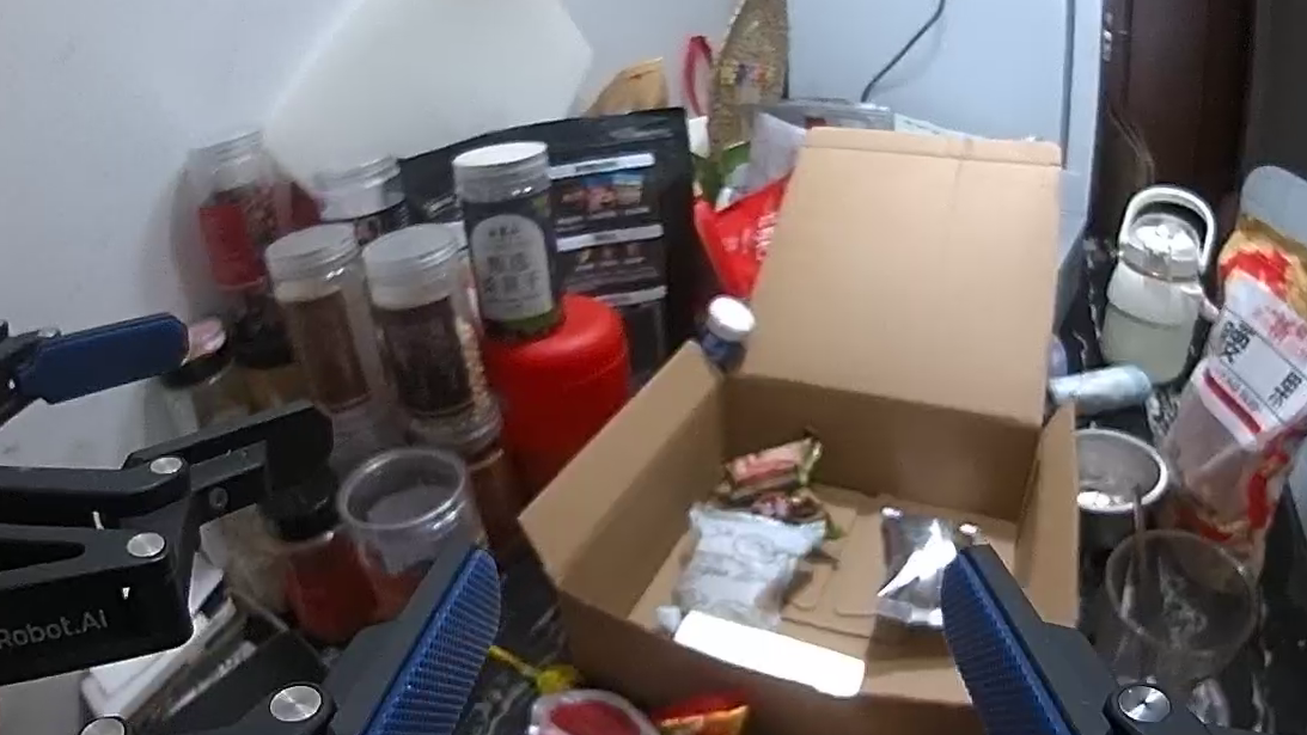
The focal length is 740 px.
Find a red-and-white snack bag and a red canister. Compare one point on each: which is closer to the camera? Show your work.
Red-and-white snack bag: pixel (1289, 348), depth ≈ 36.5 cm
Red canister: pixel (559, 385), depth ≈ 46.6 cm
Comparison: 36.5 < 46.6
Closer: red-and-white snack bag
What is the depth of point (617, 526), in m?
0.423
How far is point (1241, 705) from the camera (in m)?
0.332
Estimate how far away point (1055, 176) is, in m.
0.547
